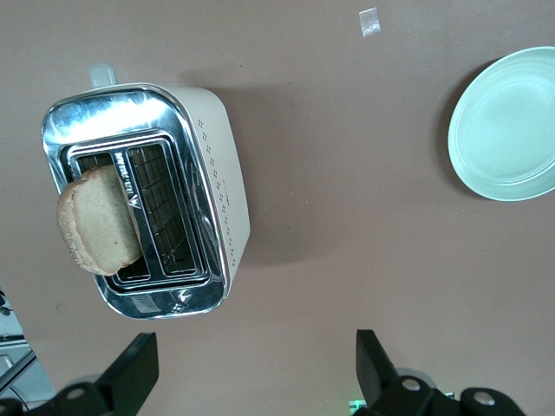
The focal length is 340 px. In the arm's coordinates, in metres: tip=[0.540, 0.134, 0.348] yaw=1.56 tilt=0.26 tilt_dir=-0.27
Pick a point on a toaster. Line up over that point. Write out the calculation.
Toaster: at (166, 138)
Going straight down, the gripper lands at: (289, 171)
Gap right in the picture ≈ -0.106 m
Gap up in the picture ≈ 0.075 m
Picture right, in the arm's axes = (cos(yaw), sin(yaw)) = (cos(1.56), sin(1.56)) = (0.011, 1.000)
Picture up, in the arm's axes = (-sin(yaw), cos(yaw)) = (-1.000, 0.011)
Move = gap right × picture right + gap up × picture up = -0.106 × (0.011, 1.000) + 0.075 × (-1.000, 0.011) = (-0.076, -0.105) m
Target = tip + move = (0.540, 0.134) + (-0.076, -0.105) = (0.464, 0.029) m
Distance to move = √((-0.076)² + (-0.105)²) = 0.130 m
Lined up already (within 0.02 m)? 0.130 ≥ 0.02, so no
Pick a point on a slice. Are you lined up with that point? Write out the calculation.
Slice: at (95, 223)
Going straight down, the gripper lands at: (289, 171)
Gap right in the picture ≈ -0.176 m
Gap up in the picture ≈ -0.001 m
Picture right, in the arm's axes = (cos(yaw), sin(yaw)) = (cos(1.56), sin(1.56)) = (0.011, 1.000)
Picture up, in the arm's axes = (-sin(yaw), cos(yaw)) = (-1.000, 0.011)
Move = gap right × picture right + gap up × picture up = -0.176 × (0.011, 1.000) + (-0.001) × (-1.000, 0.011) = (-0.001, -0.176) m
Target = tip + move = (0.540, 0.134) + (-0.001, -0.176) = (0.539, -0.042) m
Distance to move = √((-0.001)² + (-0.176)²) = 0.176 m
Lined up (within 0.02 m)? 0.176 ≥ 0.02, so no
